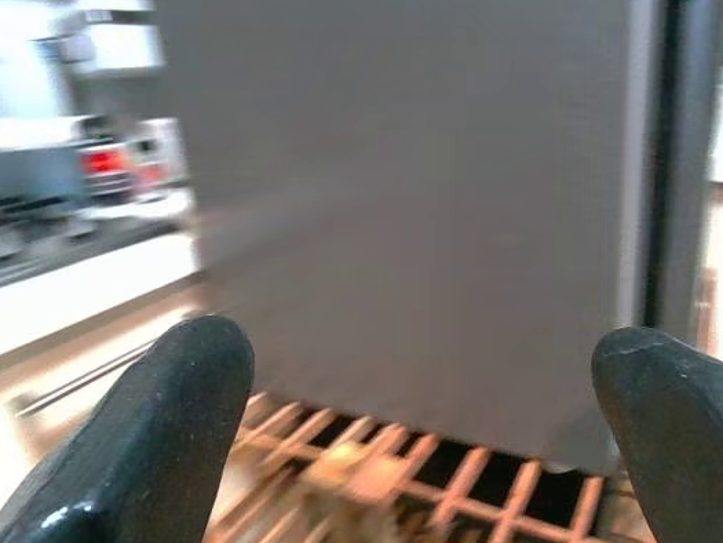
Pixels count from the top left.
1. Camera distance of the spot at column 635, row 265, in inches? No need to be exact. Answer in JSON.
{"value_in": 14}
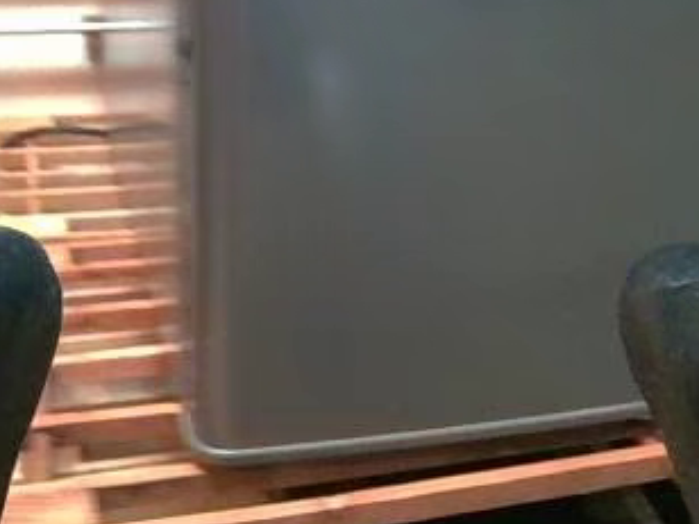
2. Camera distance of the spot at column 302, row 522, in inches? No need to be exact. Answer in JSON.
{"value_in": 14}
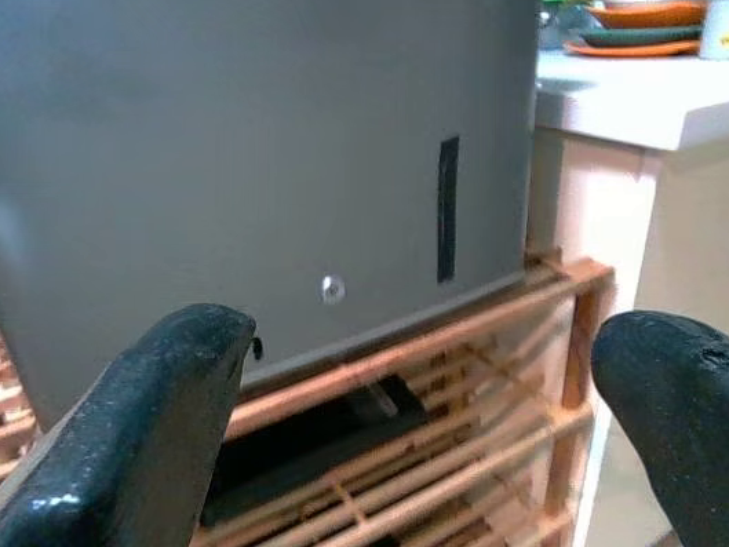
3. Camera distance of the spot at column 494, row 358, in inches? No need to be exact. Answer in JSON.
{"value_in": 25}
